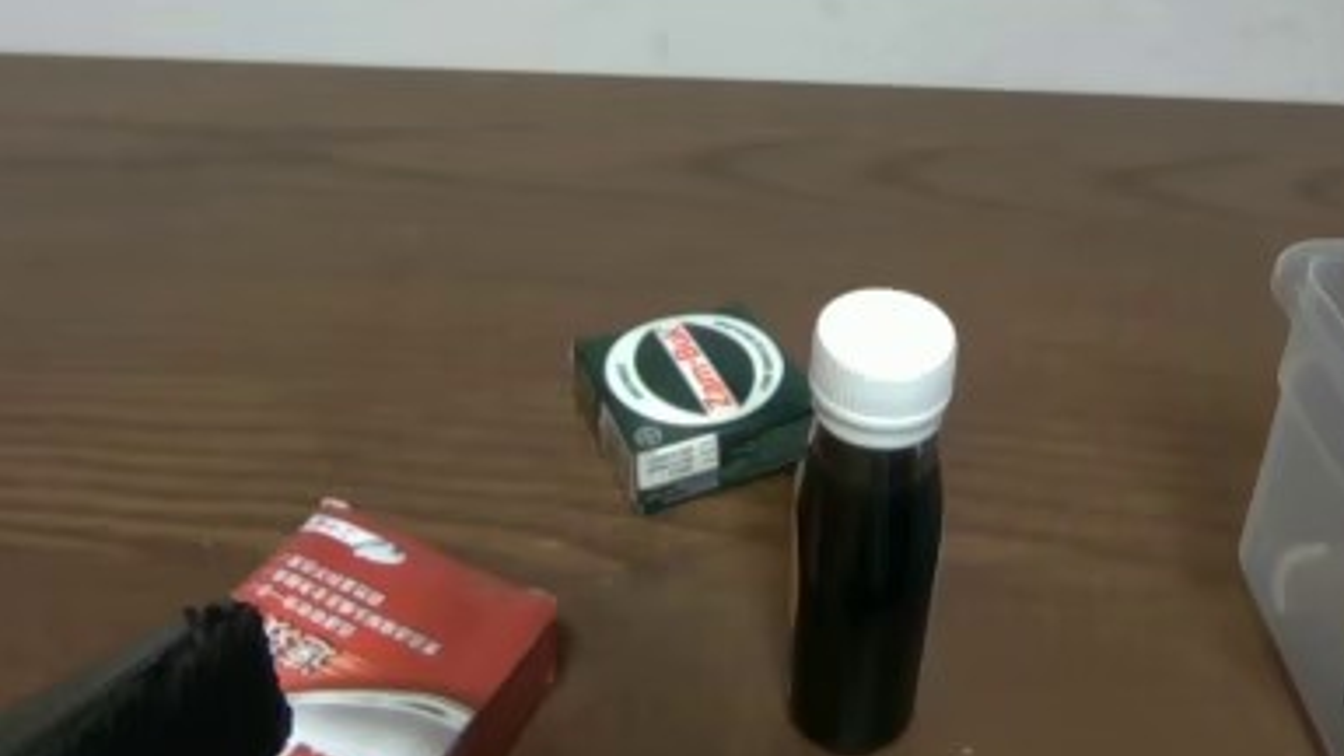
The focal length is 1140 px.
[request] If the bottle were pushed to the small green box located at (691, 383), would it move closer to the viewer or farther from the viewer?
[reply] farther
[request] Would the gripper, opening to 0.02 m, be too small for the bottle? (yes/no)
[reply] Yes.
